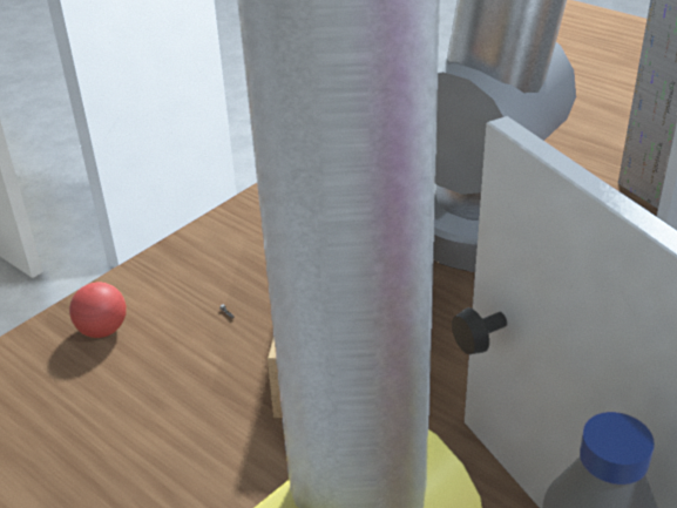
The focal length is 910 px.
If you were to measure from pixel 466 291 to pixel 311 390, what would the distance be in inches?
19.31

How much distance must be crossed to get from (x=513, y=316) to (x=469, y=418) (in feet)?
0.394

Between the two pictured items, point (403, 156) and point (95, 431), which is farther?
point (95, 431)

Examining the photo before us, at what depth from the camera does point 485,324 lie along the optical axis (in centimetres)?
52.0

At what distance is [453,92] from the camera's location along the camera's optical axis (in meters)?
0.688

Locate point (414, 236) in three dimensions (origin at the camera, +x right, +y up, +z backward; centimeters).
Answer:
(2.0, 0.5, -24.2)

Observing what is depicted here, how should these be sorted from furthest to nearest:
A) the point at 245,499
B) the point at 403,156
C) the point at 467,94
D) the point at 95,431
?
the point at 467,94 > the point at 95,431 > the point at 245,499 > the point at 403,156

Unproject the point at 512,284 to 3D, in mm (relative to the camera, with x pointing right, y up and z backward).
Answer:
(98, -17, -517)

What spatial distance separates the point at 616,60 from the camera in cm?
108.2

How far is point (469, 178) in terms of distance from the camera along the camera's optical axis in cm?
72.1

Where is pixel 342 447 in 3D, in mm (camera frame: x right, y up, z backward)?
(1, -59, -279)

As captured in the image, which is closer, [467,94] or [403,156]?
[403,156]

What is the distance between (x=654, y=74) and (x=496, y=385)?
14.20 inches

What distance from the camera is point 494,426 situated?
59.1cm

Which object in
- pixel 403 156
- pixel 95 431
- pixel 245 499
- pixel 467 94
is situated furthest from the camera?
pixel 467 94

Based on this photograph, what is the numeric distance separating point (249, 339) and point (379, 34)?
1.723 ft

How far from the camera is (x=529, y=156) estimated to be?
0.464 metres

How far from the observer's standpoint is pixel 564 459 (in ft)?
1.723

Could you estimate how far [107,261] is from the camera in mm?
2241

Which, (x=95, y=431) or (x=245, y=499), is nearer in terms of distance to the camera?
(x=245, y=499)

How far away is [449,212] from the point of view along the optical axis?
0.775m

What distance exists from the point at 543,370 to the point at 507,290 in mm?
49

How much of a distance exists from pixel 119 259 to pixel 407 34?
2.071 metres
